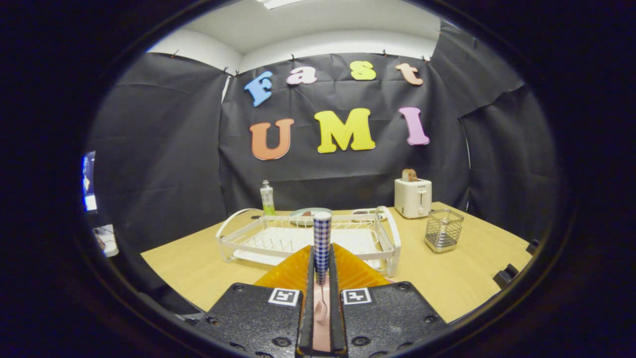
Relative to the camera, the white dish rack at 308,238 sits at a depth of 0.453 m.
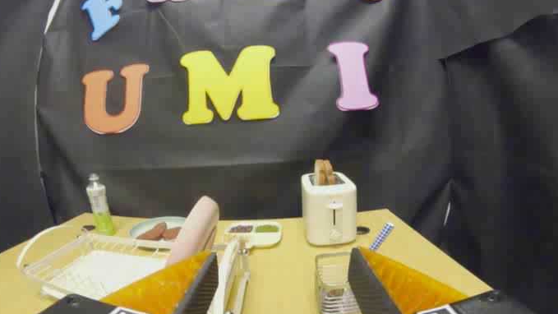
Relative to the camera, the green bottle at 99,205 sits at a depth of 0.627 m.
